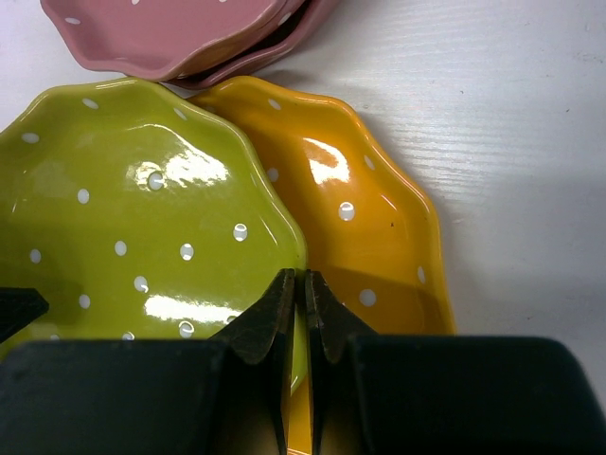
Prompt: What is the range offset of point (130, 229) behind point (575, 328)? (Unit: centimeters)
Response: ~5 centimeters

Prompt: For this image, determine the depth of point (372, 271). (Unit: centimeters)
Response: ~15 centimeters

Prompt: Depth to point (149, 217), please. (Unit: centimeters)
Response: ~18 centimeters

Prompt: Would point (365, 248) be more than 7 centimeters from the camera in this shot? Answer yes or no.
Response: yes

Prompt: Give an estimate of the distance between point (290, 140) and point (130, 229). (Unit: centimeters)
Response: ~9 centimeters

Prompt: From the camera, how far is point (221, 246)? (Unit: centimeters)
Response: ~17 centimeters

